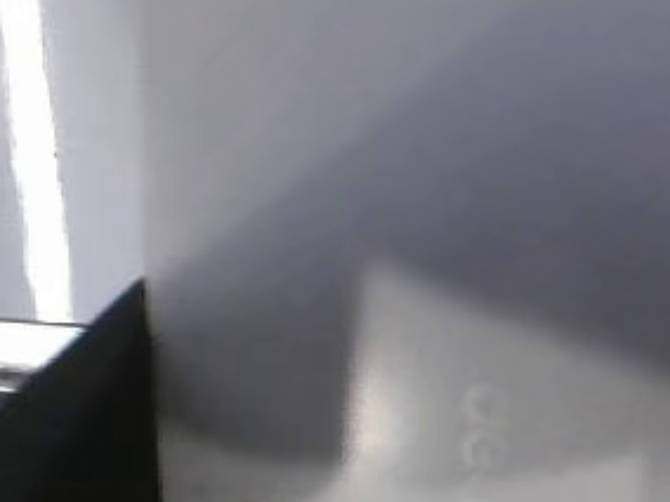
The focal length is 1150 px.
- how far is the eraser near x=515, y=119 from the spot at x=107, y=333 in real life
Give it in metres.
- 0.040 metres
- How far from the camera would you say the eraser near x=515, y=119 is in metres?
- 0.095 metres
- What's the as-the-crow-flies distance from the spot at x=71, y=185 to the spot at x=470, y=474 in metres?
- 0.162 metres
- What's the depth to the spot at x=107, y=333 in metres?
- 0.106 metres
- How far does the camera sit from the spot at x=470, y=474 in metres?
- 0.108 metres
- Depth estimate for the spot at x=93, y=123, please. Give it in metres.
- 0.245 metres
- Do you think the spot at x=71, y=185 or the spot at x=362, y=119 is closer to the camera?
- The spot at x=362, y=119
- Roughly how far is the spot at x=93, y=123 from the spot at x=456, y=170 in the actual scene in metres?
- 0.161 metres
